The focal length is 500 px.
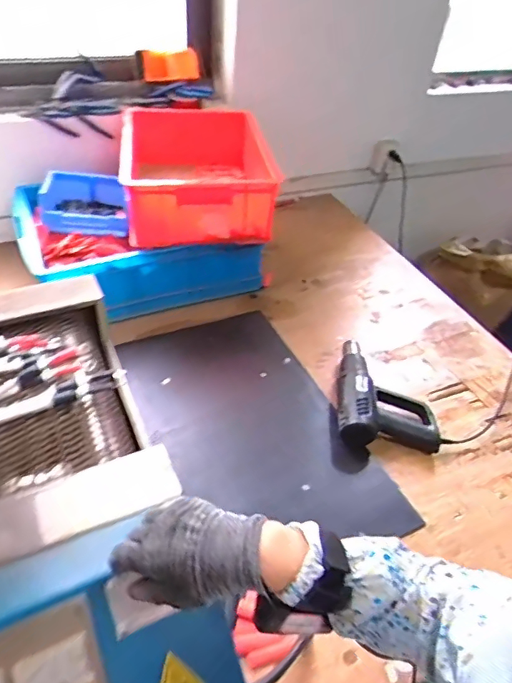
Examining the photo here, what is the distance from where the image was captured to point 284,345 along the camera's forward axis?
1113 mm

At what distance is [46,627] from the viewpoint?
445 millimetres

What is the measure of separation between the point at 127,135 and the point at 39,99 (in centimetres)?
24.8

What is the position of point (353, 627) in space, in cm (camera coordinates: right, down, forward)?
(7.9, 23.3, 40.5)

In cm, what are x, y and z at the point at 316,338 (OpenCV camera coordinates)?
(13.8, -0.6, 113.4)

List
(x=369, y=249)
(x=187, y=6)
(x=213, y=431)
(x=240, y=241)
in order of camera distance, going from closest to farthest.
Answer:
(x=213, y=431) → (x=240, y=241) → (x=187, y=6) → (x=369, y=249)

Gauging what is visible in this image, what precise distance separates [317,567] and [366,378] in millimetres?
581

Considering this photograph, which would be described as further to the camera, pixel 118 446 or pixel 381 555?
pixel 118 446

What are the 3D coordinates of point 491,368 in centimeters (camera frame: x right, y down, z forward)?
(53.1, 6.0, 111.9)

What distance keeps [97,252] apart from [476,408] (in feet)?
2.812

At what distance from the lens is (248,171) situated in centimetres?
130.2

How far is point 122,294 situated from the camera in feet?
3.401

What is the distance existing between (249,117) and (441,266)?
1627 mm

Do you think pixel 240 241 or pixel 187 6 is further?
pixel 187 6

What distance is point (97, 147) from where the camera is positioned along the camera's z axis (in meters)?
1.240

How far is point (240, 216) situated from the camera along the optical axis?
3.308ft

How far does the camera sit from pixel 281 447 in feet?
3.133

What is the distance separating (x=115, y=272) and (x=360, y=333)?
58.3 cm

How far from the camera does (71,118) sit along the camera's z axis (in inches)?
46.48

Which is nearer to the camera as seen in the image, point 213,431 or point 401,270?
point 213,431

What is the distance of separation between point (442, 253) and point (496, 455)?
1599 millimetres

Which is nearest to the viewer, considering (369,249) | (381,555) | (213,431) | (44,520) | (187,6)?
(381,555)

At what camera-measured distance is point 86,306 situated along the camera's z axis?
780mm
